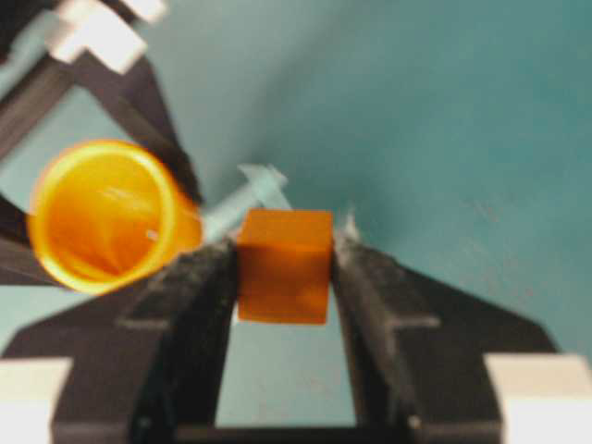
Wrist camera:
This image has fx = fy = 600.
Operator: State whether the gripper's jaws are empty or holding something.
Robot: The gripper's jaws are holding something.
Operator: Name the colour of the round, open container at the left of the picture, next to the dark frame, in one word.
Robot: Yellow
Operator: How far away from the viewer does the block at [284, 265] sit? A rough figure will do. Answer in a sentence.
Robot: By my estimate, the block at [284, 265] is 144mm from the camera.
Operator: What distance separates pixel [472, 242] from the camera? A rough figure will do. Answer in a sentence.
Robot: Pixel [472, 242] lies at roughly 278mm from the camera.
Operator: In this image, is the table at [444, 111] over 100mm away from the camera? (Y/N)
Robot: Y.
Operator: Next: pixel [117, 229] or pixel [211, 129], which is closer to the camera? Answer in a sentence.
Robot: Of pixel [117, 229] and pixel [211, 129], the lower depth value goes to pixel [117, 229].
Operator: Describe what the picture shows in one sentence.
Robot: A dark gripper holds a small orange block above a teal surface, with a yellow cup-like object and parts of a dark frame at the left.
